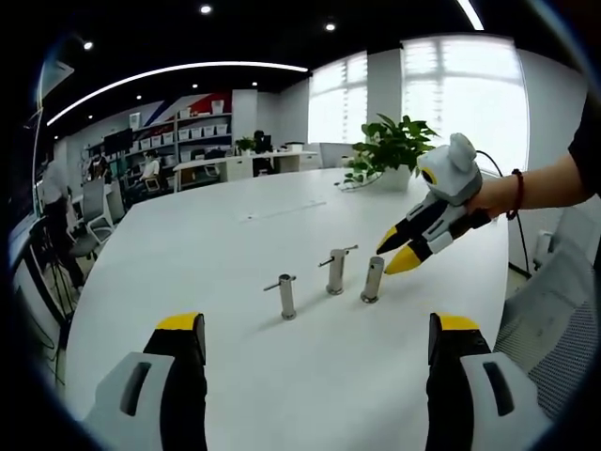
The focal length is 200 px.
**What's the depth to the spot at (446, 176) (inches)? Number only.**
7.3

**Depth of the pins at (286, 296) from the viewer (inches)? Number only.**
8.4

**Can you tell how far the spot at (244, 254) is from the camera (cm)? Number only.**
36.3

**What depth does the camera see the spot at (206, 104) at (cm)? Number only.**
416.3

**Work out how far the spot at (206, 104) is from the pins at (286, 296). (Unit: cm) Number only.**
605.1

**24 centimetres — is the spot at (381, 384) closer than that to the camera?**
Yes

